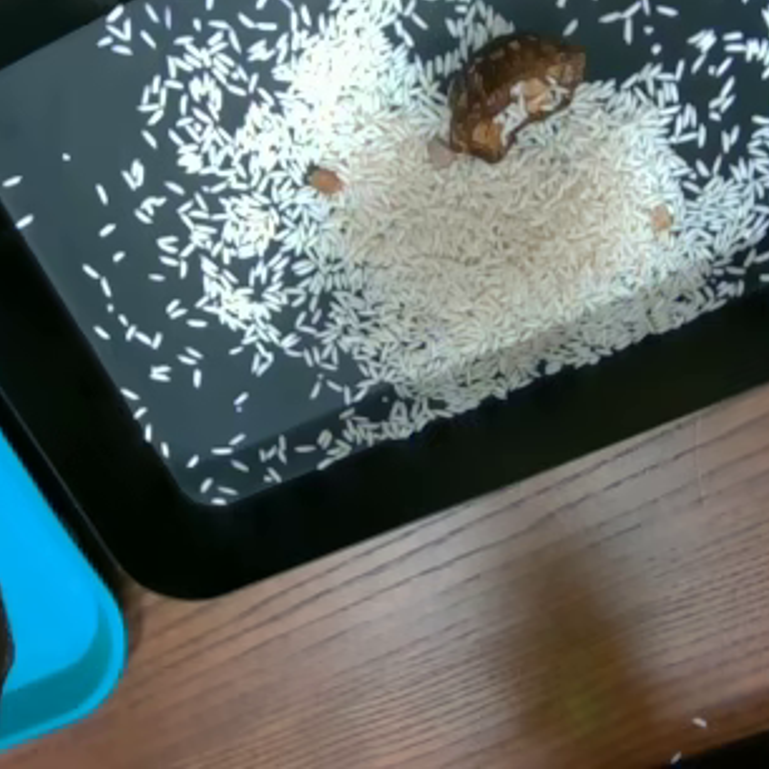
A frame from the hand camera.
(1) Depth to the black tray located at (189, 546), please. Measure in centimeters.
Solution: ~28.7 centimeters
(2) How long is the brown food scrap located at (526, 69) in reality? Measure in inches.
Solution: ~1.6 inches
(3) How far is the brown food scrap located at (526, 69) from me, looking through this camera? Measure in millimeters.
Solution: ~224 millimeters
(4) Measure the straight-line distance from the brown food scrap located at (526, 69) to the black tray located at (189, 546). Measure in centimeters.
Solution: ~19.5 centimeters
